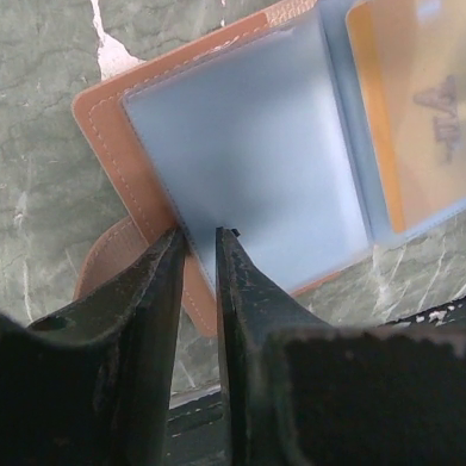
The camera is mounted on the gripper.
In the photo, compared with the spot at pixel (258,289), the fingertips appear higher.
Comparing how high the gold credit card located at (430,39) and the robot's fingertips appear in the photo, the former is higher.
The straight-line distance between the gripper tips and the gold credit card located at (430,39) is 0.092 meters.
